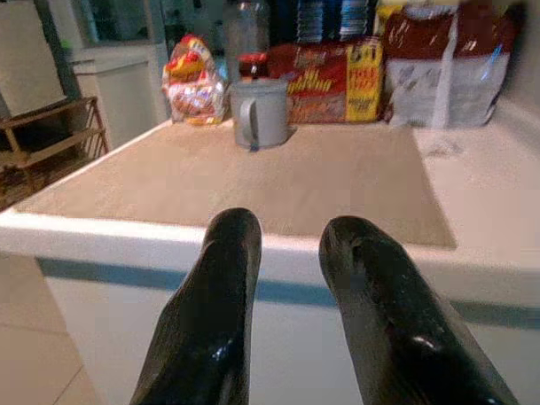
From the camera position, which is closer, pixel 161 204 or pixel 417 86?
pixel 161 204

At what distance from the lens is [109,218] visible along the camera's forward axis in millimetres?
346

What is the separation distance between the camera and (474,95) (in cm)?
50.3

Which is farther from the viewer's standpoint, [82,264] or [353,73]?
[353,73]

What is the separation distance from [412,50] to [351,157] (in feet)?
0.630

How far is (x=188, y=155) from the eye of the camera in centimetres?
50.4

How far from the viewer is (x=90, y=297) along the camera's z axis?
382 mm

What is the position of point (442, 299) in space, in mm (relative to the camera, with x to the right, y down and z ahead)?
(31, 18, 65)

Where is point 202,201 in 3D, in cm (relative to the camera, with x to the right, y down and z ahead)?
(-6.9, -0.1, 36.6)

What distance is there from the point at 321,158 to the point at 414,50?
213mm

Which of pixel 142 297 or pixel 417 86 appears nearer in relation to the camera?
pixel 142 297

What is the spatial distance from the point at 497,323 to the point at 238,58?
23.31 inches

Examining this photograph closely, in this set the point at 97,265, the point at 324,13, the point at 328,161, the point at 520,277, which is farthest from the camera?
the point at 324,13

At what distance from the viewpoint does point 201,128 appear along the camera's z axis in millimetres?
625

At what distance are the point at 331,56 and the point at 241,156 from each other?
0.706 feet

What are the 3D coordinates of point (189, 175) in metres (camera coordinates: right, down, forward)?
(-0.099, -0.034, 0.440)

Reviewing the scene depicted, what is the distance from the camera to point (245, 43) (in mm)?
670

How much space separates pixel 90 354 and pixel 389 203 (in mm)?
401

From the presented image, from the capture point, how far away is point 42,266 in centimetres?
37.6

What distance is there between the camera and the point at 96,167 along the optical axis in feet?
1.597

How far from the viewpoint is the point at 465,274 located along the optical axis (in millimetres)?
253

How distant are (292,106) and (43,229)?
0.402 m

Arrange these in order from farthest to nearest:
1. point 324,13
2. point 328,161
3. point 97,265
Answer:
point 324,13
point 328,161
point 97,265
